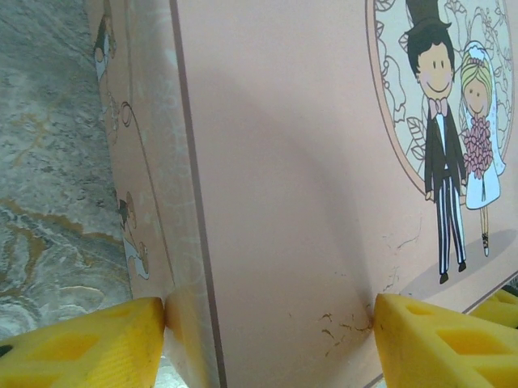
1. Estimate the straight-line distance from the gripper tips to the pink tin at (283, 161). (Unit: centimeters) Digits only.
4.6
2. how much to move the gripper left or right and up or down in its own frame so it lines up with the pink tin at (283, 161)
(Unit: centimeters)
0.4 right, then 4.5 up
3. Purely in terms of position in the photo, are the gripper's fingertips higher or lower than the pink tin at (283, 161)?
lower
